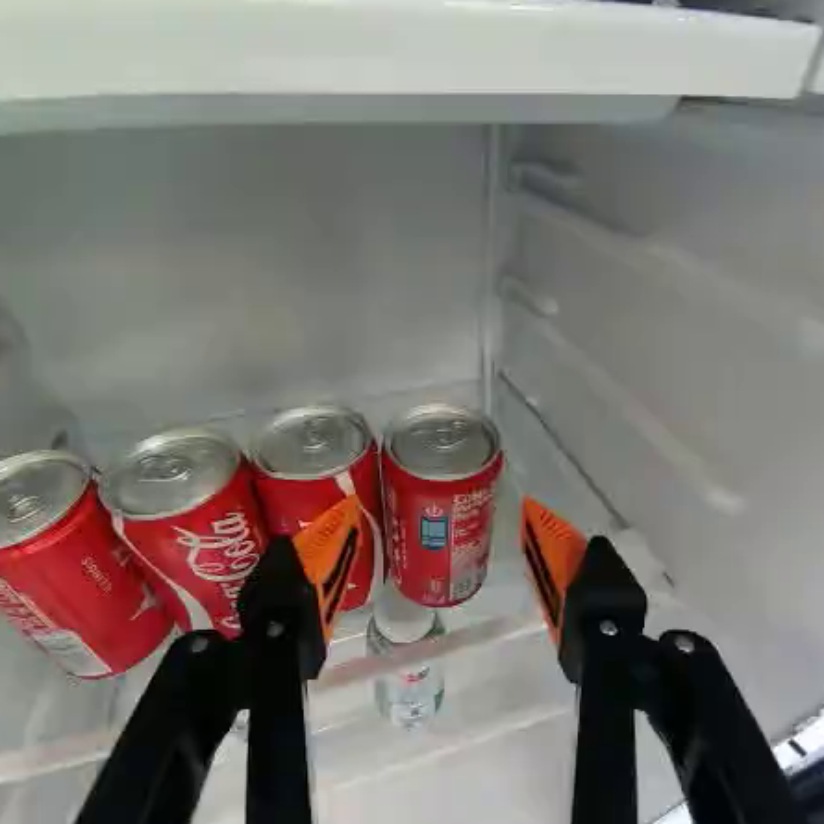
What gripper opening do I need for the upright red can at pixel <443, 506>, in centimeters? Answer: approx. 5.1 cm
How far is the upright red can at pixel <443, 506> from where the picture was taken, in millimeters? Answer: approx. 193 mm
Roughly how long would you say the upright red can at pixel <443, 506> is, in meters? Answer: approx. 0.111 m
